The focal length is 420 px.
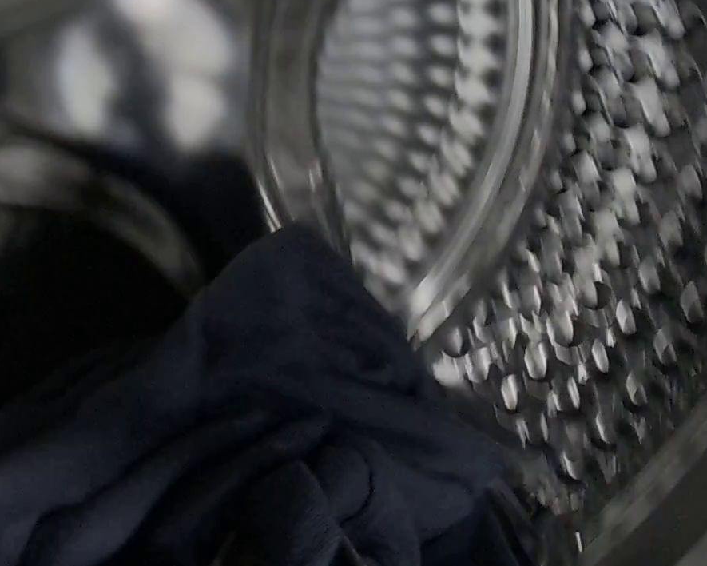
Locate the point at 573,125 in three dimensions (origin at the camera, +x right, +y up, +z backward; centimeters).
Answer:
(14.8, 10.2, -25.5)

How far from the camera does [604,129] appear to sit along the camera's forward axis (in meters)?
0.235

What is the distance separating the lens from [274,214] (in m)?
0.190

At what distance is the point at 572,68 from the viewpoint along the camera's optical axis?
246 mm

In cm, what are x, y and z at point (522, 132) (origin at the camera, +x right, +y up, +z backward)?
(12.3, 10.7, -28.6)

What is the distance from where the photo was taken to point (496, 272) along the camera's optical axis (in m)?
0.300

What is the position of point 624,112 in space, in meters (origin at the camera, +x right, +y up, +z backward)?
(0.165, 0.101, -0.222)

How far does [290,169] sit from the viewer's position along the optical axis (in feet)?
0.609

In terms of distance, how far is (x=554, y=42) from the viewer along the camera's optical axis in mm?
247

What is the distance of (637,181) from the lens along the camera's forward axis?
22.1cm

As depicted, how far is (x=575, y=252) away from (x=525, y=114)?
0.103 meters

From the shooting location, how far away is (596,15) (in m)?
0.216

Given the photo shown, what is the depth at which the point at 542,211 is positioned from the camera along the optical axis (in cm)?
28.2
